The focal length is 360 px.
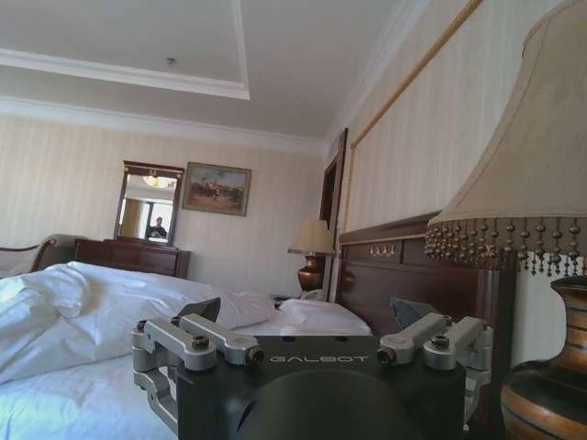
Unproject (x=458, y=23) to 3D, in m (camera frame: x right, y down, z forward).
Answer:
(0.675, -0.800, 1.427)

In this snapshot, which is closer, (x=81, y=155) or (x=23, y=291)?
(x=23, y=291)

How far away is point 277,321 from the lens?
6.991 ft

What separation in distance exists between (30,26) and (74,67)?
564 millimetres

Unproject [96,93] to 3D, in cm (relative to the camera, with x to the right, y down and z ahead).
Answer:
(-216.4, -144.7, 399.7)

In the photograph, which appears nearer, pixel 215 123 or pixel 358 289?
pixel 358 289

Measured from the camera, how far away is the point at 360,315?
6.938 feet

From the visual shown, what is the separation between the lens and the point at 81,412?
2.860 feet

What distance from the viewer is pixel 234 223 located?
457.5 centimetres

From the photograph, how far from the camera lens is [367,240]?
2127 millimetres

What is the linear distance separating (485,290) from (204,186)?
401.7 cm

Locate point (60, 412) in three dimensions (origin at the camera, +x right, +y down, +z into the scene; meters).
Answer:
(-0.559, 0.463, 0.870)

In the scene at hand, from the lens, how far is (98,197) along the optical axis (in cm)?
448.6

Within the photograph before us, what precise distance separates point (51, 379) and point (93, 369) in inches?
4.49

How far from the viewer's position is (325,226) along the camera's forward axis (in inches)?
129.06

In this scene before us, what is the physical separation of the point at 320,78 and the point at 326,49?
45.3 cm

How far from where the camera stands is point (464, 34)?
1.381 metres

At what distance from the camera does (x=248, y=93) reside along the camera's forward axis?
3581 millimetres

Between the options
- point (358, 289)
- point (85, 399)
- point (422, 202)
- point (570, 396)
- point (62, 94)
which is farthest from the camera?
point (62, 94)

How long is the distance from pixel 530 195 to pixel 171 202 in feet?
14.745

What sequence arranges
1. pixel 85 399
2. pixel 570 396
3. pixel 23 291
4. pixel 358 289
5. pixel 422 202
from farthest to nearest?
pixel 358 289
pixel 422 202
pixel 23 291
pixel 85 399
pixel 570 396

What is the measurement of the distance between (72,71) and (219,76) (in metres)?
1.486
